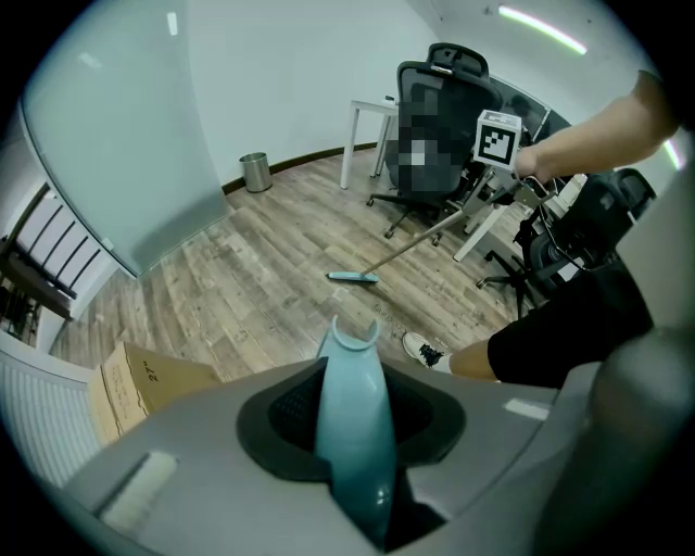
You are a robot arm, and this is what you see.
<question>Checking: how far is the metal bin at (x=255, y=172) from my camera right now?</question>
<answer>It's roughly 43.4 in from the lens.</answer>
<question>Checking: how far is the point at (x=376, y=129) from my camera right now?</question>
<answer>It's roughly 79.8 in from the lens.</answer>
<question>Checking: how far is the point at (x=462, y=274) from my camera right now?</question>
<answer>It's roughly 40.5 in from the lens.</answer>
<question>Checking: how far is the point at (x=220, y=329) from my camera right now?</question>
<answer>It's roughly 25.5 in from the lens.</answer>
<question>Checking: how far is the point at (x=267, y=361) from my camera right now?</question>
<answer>It's roughly 24.3 in from the lens.</answer>
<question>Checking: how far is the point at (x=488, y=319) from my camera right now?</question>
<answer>It's roughly 33.6 in from the lens.</answer>
